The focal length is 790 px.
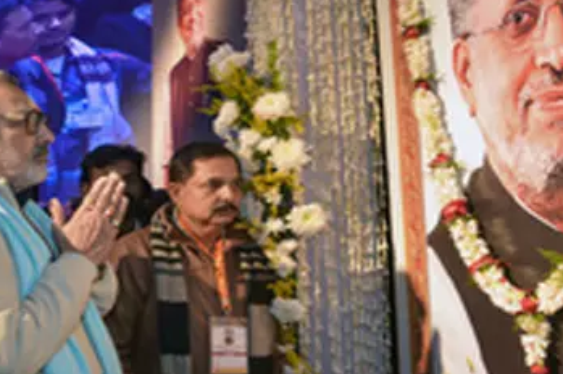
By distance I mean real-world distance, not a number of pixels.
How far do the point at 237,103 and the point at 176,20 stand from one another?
26.4 inches

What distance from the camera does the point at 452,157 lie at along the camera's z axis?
3.82m

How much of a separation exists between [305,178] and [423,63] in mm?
840

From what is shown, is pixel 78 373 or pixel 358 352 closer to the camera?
pixel 78 373

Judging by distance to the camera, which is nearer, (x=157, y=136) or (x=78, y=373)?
(x=78, y=373)

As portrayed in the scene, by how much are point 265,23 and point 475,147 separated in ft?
4.34

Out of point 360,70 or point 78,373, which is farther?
point 360,70

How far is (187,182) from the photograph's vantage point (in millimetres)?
3848

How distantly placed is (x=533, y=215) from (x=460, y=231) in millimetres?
396

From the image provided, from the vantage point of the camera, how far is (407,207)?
416 centimetres

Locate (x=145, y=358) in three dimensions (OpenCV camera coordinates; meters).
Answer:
(-0.62, 0.79, 3.65)

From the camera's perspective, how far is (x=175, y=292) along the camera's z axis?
12.2ft

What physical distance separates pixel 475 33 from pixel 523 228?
929 mm

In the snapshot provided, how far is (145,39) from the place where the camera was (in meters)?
4.31

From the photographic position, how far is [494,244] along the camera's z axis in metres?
3.55

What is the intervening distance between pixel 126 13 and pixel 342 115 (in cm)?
131

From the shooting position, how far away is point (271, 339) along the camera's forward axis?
12.7 ft

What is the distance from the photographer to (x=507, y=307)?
3259 millimetres

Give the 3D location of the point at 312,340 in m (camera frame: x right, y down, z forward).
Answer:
(0.16, 0.79, 4.05)

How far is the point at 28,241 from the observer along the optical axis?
7.20 feet

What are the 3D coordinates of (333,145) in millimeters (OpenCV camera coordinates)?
(276, -220, 4197)
